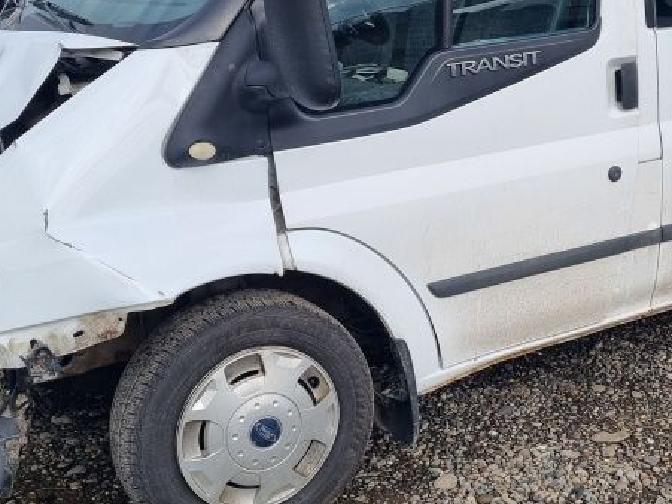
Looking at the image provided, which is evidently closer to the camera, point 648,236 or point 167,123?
point 167,123

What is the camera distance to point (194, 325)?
3.04m

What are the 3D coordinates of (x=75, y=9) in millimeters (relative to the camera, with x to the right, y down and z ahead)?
(-812, -766, 3527)

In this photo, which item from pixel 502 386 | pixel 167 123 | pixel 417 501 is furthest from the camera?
pixel 502 386

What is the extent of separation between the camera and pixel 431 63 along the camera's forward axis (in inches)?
123

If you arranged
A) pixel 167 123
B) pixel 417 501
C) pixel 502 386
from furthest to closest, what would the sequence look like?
pixel 502 386
pixel 417 501
pixel 167 123

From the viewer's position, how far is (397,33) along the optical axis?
3087 mm

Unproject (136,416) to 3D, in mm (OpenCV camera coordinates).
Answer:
(-525, 437, 3052)

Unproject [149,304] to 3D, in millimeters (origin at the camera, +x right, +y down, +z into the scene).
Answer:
(-473, 133, 2922)

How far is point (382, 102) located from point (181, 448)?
1110 mm

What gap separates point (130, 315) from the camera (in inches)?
129

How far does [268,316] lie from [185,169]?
0.47 meters

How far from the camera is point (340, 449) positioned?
10.8 ft

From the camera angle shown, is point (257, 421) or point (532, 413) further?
point (532, 413)

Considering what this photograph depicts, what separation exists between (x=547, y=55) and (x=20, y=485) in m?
2.17

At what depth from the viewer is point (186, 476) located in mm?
3145

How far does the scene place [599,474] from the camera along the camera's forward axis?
3.53 meters

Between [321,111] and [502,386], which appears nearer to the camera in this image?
[321,111]

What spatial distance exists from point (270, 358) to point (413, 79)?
2.92ft

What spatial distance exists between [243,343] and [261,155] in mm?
523

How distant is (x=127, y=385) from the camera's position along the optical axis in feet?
10.1

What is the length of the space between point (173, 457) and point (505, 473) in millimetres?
1125

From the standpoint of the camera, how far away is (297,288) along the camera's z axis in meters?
3.28
